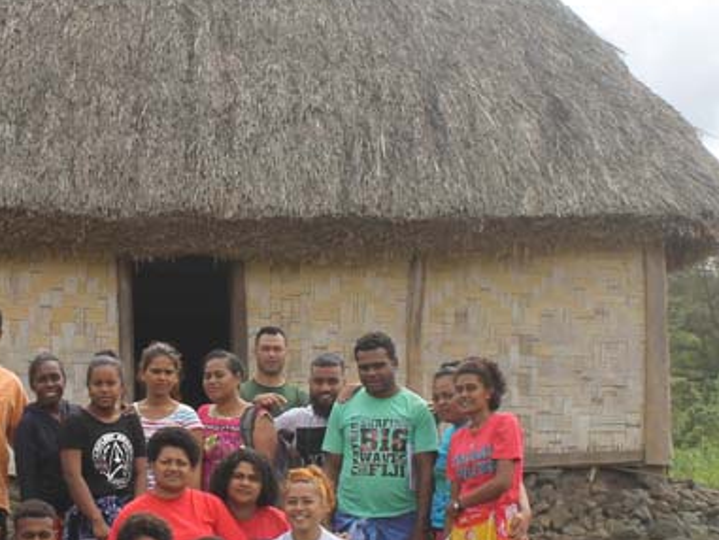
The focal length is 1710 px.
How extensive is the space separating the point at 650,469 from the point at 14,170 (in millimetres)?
4429

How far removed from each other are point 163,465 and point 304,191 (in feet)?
13.3

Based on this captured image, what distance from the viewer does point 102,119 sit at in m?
9.79

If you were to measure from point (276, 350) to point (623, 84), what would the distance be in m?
5.28

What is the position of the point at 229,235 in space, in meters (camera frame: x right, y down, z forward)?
(-0.75, -0.20, 9.84)

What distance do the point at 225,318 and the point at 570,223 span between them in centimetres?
522

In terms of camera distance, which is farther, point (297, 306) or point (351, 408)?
point (297, 306)

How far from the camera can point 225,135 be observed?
990 centimetres

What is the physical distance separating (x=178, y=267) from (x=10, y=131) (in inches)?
118

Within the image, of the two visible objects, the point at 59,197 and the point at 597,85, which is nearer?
the point at 59,197

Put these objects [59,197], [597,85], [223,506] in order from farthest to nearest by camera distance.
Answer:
[597,85], [59,197], [223,506]

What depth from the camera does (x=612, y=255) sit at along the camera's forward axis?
10.9m

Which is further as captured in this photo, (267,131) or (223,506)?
(267,131)

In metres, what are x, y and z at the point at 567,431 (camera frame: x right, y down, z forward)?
(1.25, 0.98, 10.66)

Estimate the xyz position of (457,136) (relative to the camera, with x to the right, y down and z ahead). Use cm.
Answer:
(58, -79, 1032)

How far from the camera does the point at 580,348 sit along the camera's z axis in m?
10.7

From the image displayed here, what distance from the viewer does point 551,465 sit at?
10571 millimetres

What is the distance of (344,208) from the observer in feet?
32.1

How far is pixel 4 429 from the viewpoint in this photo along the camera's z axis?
6450mm

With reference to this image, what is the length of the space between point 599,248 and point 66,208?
3.41 metres

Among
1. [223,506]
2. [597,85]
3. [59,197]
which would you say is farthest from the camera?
[597,85]

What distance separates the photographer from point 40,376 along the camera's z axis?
250 inches

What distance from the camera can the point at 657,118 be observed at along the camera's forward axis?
11.4 metres
